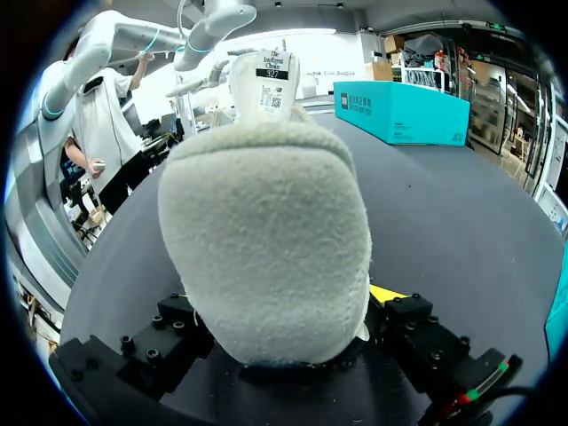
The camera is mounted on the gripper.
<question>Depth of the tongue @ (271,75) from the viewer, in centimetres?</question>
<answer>The distance from the camera to the tongue @ (271,75) is 12.5 cm.</answer>
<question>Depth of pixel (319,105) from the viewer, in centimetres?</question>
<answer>The distance from the camera to pixel (319,105) is 108.6 cm.</answer>
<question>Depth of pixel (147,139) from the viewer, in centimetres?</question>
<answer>The distance from the camera to pixel (147,139) is 315.1 cm.</answer>
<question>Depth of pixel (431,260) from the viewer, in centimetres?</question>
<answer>The distance from the camera to pixel (431,260) is 12.9 cm.</answer>
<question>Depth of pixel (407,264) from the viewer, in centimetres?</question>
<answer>The distance from the camera to pixel (407,264) is 13.2 cm.</answer>
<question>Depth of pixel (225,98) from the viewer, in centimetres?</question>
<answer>The distance from the camera to pixel (225,98) is 313.8 cm.</answer>
